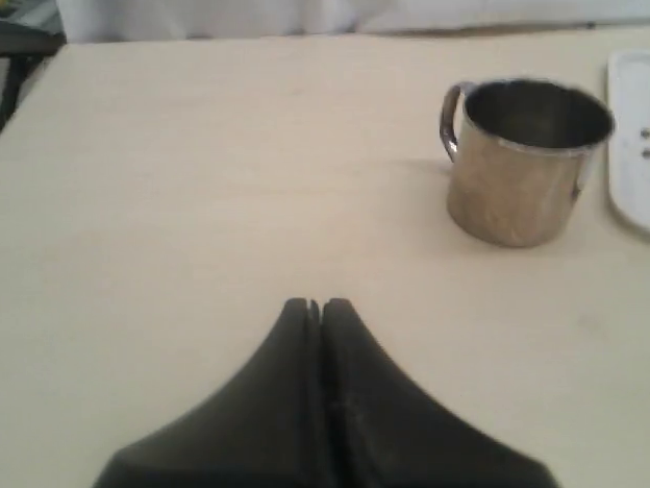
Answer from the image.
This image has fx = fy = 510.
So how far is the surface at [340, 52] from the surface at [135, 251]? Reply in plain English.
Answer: Roughly 12.1 inches in a straight line.
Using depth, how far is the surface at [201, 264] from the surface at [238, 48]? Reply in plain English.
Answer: Straight line: 12.0 inches.
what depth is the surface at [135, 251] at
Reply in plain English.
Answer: It's roughly 13.1 inches from the lens.
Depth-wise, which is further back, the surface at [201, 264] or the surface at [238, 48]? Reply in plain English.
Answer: The surface at [238, 48].
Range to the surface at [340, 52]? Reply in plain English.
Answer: I'd estimate 20.4 inches.
